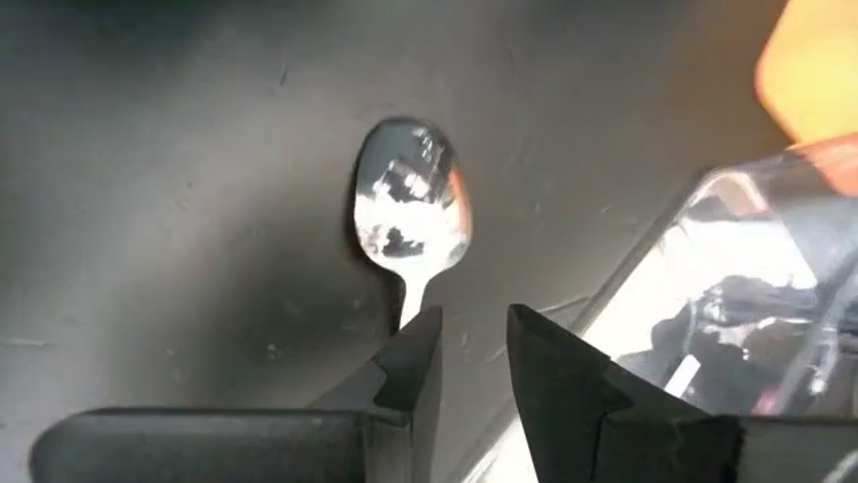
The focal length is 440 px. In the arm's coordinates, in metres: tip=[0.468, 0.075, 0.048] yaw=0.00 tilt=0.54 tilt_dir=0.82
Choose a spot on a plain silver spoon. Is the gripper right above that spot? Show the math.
Plain silver spoon: at (409, 216)
Spot straight below the gripper: (404, 303)
Gap right in the picture ≈ -0.001 m
Gap up in the picture ≈ 0.032 m
Picture right, in the arm's axes = (cos(yaw), sin(yaw)) = (cos(0.00), sin(0.00)) = (1.000, 0.000)
Picture up, in the arm's axes = (-sin(yaw), cos(yaw)) = (0.000, 1.000)
Move = gap right × picture right + gap up × picture up = -0.001 × (1.000, 0.000) + 0.032 × (0.000, 1.000) = (-0.001, 0.032) m
New position = tip + move = (0.468, 0.075) + (-0.001, 0.032) = (0.467, 0.107) m
Length of the move = √((-0.001)² + 0.032²) = 0.032 m
Lined up (within 0.02 m)? 0.032 ≥ 0.02, so no
